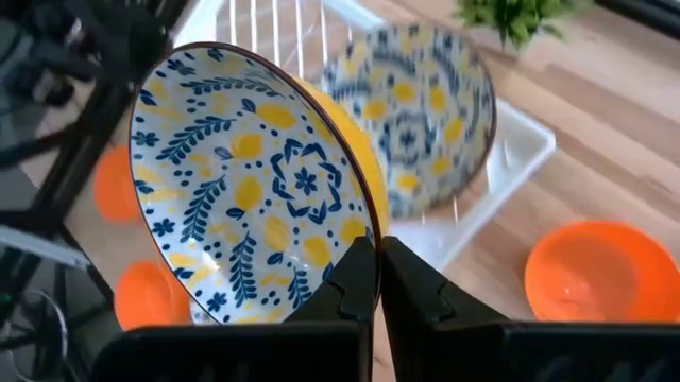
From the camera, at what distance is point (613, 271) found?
33.5cm

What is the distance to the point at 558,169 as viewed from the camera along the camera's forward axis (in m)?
0.358

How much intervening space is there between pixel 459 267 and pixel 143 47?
583mm

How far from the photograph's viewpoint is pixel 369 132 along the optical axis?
24.3 cm

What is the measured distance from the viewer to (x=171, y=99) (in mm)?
141

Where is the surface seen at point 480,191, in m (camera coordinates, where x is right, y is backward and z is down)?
(0.096, -0.249, 0.000)

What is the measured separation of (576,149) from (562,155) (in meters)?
0.014

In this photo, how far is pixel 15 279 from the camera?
675mm

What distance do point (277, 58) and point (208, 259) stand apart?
23.7 cm

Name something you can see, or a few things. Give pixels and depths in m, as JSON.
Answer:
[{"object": "cream floral mini bowl", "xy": [255, 191], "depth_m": 0.161}]

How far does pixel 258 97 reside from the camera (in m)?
0.138

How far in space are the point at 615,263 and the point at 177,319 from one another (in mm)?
541

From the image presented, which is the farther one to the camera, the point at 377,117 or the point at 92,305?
the point at 92,305

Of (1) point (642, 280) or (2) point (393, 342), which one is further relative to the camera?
(1) point (642, 280)

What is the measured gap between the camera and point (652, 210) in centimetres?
32.7

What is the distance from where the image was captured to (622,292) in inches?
13.02

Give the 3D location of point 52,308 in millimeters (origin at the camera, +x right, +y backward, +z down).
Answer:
(-1542, -1787, 614)

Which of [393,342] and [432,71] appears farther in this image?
[432,71]
